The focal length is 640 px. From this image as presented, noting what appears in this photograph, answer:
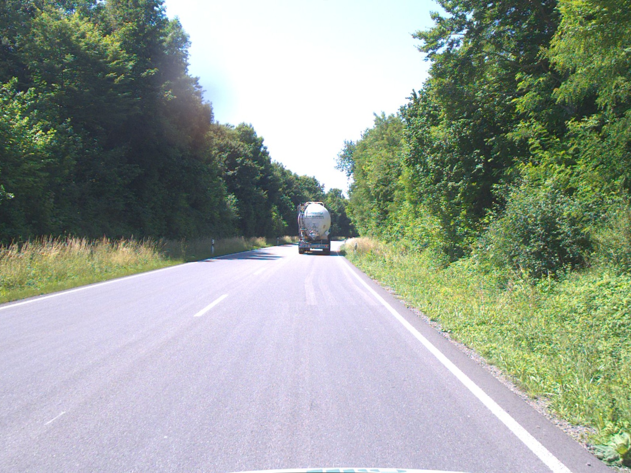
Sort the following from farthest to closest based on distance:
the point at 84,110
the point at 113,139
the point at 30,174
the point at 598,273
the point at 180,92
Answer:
the point at 180,92, the point at 113,139, the point at 84,110, the point at 30,174, the point at 598,273

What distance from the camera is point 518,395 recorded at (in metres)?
6.16

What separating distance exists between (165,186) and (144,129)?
5.71m

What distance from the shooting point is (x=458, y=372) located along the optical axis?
23.6ft

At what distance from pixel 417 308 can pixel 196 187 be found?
39.8 meters

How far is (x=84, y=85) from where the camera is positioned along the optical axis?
35.0 meters

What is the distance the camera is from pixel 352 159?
77094 mm

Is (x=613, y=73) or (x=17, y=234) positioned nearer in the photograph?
(x=613, y=73)

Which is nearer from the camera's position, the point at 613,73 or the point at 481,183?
the point at 613,73

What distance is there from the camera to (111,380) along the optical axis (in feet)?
21.8

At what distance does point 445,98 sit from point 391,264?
8707mm

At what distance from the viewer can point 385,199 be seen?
5299cm

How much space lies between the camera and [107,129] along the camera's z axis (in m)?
40.3

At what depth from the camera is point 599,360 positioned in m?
7.50

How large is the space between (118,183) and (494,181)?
21.8 m

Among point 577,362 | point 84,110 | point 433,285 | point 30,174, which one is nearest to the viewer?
point 577,362

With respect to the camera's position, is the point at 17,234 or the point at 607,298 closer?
the point at 607,298

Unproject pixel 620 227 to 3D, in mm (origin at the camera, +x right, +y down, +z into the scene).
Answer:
(6744, -197, 14002)

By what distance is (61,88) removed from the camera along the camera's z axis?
33512mm

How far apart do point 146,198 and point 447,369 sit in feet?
117

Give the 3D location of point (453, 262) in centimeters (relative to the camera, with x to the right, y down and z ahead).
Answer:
(557, 100, 2558)

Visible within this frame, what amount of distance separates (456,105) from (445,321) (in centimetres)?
1059

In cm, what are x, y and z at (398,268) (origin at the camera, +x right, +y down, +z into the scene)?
(337, 124, 2593)
